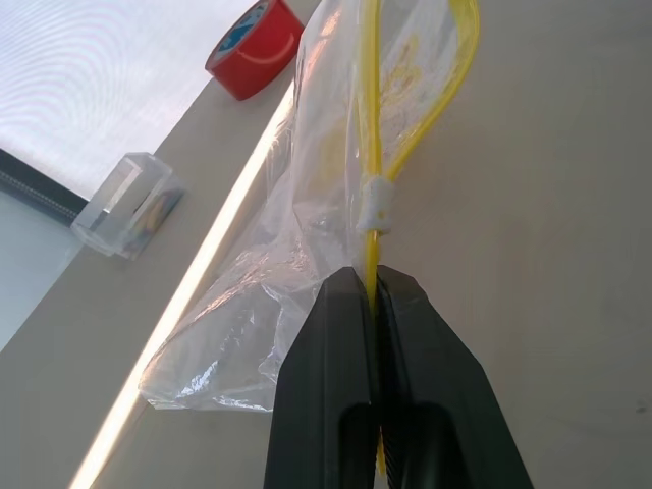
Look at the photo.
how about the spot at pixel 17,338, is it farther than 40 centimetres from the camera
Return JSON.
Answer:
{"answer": true}
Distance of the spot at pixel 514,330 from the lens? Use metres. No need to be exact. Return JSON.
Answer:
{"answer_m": 0.11}
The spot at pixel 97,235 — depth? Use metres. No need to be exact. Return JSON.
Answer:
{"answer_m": 0.43}
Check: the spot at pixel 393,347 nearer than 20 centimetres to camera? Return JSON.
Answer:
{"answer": true}
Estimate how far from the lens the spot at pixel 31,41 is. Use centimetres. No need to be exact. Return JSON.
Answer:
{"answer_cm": 68}
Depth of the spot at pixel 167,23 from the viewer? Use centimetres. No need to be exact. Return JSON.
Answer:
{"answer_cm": 76}
